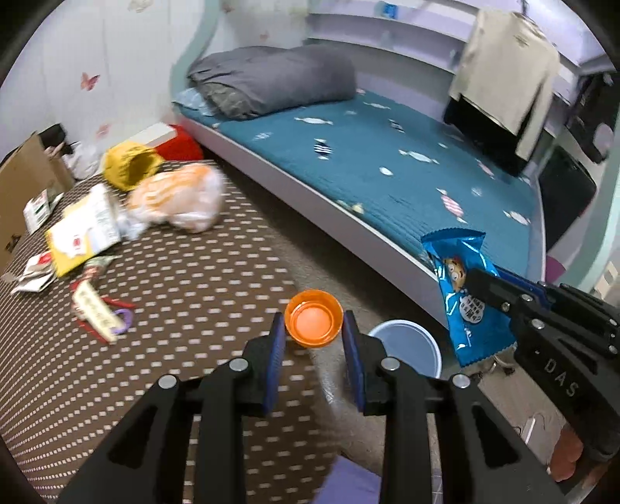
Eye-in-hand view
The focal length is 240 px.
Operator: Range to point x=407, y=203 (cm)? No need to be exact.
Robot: Its depth is about 66cm.
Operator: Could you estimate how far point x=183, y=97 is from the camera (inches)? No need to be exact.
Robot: That's 41in.
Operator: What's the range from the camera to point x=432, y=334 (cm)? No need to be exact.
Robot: About 88cm from the camera.
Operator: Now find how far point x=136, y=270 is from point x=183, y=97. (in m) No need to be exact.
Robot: roughly 1.44m
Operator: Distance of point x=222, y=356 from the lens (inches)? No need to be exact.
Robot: Roughly 6in.
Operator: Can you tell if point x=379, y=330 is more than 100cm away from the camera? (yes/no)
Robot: no
